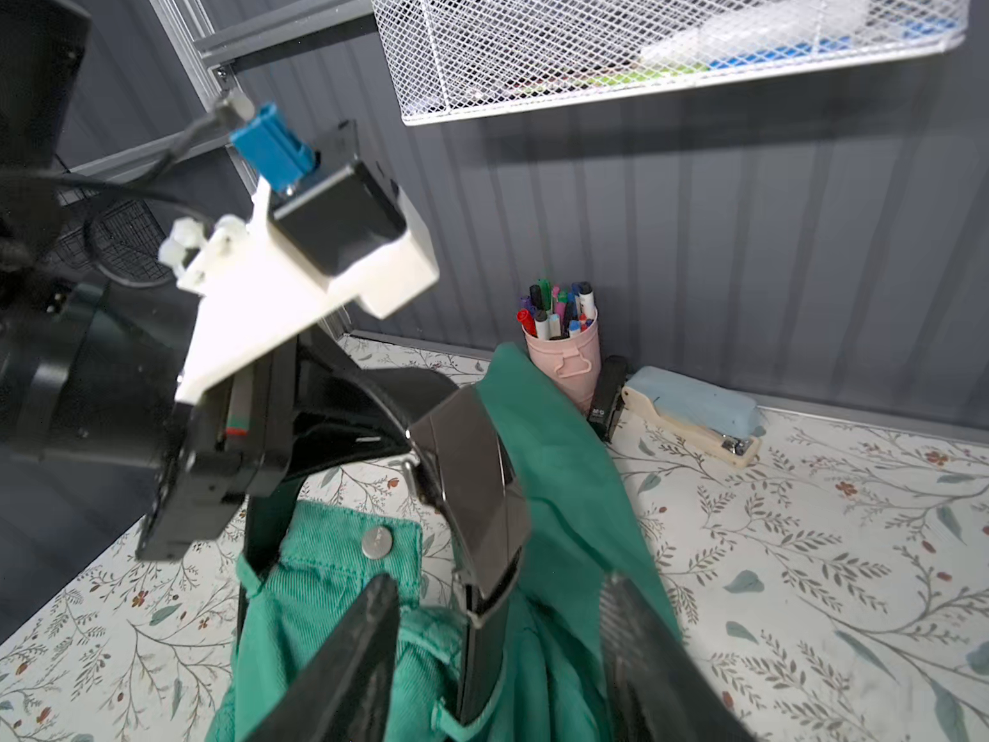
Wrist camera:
Which way in the image, up or down, should the robot move the blue stapler to put it at the basket at <494, 45>?
Answer:
up
In image coordinates, is the end effector's position left of the blue stapler? Return a boolean.
Answer:
true
Locate the basket at <494, 45> first; is the blue stapler on its left or right side in the image?
Answer:
right
would the gripper's fingertips end up short of the basket at <494, 45> after going 64 centimetres forward? Return a boolean.
Answer:
false
